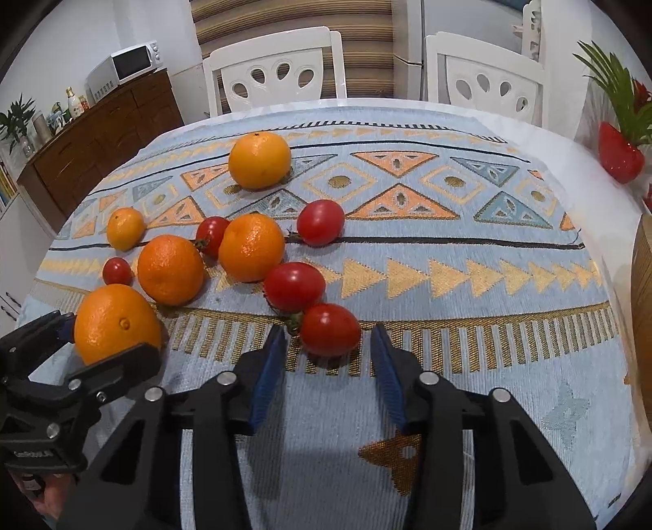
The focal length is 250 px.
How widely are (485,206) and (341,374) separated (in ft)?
0.556

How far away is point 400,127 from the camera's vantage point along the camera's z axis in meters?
0.265

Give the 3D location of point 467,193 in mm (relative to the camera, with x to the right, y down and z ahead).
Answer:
(118, -64, 181)

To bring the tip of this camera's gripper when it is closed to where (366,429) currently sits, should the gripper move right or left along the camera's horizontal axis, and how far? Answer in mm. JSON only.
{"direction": "right", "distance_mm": 18}

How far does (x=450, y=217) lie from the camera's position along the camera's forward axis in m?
0.168

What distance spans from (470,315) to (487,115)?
477 millimetres

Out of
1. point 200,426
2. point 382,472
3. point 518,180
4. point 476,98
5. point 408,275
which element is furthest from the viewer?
point 476,98

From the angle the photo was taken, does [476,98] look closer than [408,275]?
No

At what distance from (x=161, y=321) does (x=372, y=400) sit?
141mm

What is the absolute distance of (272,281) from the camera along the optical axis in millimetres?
127

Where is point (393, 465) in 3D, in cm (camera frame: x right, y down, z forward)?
(3.0, 8.9, 8.5)

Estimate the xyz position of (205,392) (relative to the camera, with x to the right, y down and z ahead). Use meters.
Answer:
(-0.039, 0.040, 0.068)

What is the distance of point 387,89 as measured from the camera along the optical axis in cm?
130.0

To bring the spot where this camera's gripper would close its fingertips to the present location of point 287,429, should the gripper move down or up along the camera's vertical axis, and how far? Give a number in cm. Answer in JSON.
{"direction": "down", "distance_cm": 3.9}

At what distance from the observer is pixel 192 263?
0.441 feet

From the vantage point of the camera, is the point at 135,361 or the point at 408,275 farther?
the point at 408,275

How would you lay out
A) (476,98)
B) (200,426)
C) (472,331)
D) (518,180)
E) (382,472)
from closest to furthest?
(200,426)
(382,472)
(472,331)
(518,180)
(476,98)

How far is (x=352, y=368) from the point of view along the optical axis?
0.117 m

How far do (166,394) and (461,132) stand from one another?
0.372m

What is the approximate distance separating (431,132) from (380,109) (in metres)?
0.134

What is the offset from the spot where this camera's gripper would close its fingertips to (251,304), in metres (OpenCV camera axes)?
(-0.046, -0.016, 0.016)

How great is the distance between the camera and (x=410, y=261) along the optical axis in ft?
0.496

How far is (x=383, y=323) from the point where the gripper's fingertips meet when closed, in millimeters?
30

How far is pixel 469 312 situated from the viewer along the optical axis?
0.126 m

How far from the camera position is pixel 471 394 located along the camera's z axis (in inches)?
2.75

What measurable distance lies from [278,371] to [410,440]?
69 mm

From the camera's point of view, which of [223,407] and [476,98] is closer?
[223,407]
